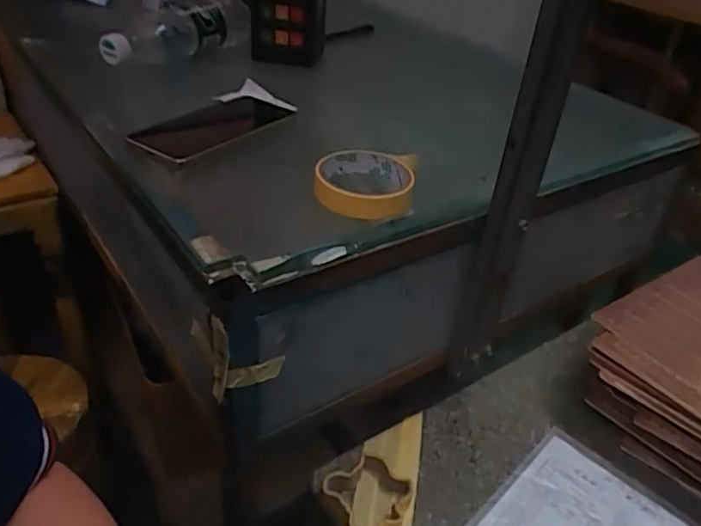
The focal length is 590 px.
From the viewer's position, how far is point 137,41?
2.502 feet

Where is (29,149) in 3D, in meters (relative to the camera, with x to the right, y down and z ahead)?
(-0.474, -0.167, 0.892)

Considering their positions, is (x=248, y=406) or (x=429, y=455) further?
(x=429, y=455)

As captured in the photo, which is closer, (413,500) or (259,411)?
(259,411)

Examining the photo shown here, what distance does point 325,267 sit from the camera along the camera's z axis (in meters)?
0.440

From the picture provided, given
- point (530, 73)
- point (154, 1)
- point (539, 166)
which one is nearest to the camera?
point (530, 73)

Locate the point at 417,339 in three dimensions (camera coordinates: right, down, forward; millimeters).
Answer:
(66, 74, 571)

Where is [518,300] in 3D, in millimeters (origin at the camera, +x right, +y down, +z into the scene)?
(187, 42, 648)

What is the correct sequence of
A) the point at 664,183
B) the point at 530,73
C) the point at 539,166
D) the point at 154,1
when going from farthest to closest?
the point at 154,1, the point at 664,183, the point at 539,166, the point at 530,73

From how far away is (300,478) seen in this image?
55.7 centimetres

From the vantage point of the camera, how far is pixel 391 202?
0.471 metres

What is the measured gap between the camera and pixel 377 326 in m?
0.526

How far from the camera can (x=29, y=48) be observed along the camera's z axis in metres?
0.746

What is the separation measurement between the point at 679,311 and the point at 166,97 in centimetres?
67.0

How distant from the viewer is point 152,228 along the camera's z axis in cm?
49.9

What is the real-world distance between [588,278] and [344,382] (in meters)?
0.360

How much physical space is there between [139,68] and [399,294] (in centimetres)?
47.5

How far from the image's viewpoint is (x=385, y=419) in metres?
0.611

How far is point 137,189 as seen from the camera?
0.503 meters

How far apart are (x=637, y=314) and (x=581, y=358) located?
0.094 m

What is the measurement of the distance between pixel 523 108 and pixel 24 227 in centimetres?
71.0

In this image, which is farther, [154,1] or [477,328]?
[154,1]

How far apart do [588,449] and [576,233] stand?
0.231 m
